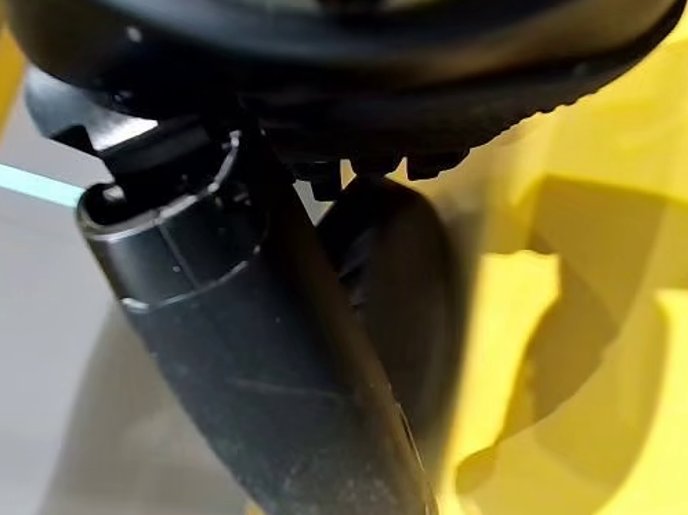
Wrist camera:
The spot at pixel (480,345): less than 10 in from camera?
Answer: yes
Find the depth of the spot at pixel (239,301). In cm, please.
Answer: Roughly 6.1 cm from the viewpoint.
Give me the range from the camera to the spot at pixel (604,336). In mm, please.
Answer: I'd estimate 114 mm.
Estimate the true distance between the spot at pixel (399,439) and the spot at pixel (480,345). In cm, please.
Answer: Roughly 9.1 cm in a straight line.
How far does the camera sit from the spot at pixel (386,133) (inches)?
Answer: 2.6 in or so.
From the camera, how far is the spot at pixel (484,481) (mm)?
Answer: 139 mm or so.
